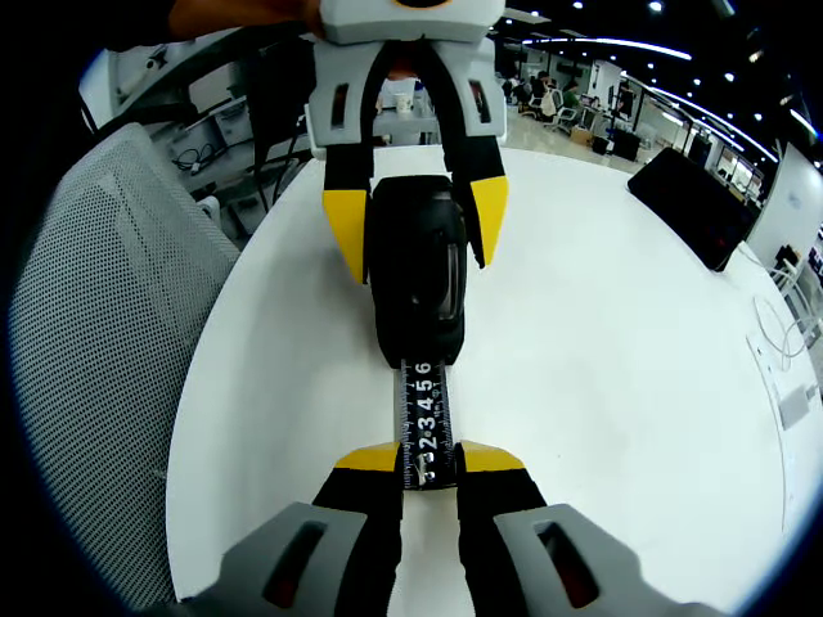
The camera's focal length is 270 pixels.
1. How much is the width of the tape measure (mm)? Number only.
23
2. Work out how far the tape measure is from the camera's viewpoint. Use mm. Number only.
116
